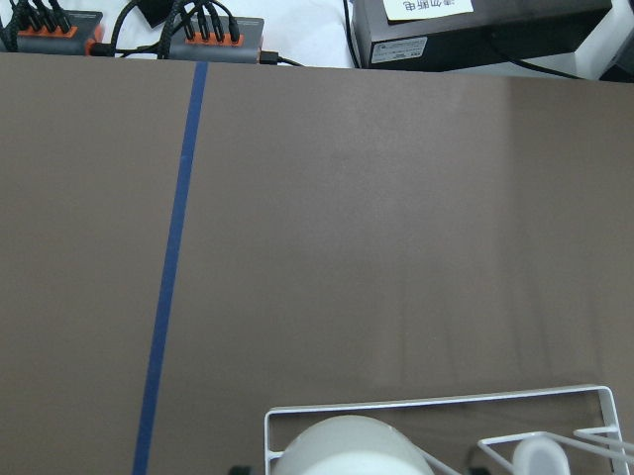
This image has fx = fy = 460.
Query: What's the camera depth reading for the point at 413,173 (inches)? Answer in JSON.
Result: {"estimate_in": 13.7}
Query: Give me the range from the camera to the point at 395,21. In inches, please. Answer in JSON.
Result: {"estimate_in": 16.5}
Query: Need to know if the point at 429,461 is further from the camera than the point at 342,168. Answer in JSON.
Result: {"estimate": false}
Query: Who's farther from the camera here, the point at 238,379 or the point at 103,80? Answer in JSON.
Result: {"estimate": "point at 103,80"}
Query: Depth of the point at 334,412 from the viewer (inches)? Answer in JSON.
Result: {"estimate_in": 12.1}
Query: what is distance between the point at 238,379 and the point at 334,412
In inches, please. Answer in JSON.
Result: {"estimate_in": 2.7}
